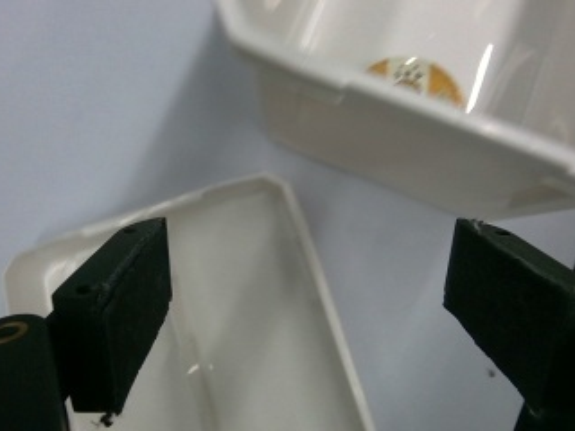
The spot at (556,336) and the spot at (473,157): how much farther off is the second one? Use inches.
3.5
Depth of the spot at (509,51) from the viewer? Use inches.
10.3
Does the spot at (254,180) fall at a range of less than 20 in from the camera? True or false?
true
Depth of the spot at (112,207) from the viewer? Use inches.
9.7
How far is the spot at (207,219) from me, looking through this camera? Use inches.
9.7
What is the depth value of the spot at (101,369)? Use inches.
2.6
